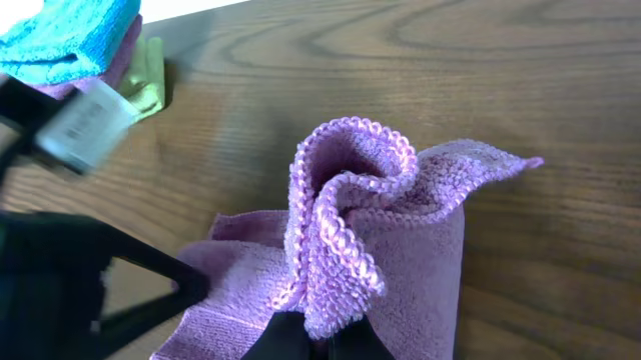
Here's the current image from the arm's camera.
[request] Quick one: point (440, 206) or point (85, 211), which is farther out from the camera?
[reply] point (85, 211)
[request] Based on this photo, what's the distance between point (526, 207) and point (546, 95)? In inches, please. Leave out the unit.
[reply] 3.2
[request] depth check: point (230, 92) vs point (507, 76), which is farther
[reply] point (230, 92)
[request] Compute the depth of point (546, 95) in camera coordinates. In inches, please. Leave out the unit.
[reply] 8.2
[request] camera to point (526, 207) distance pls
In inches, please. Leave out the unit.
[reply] 7.1
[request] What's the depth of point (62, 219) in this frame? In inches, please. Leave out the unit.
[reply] 4.6
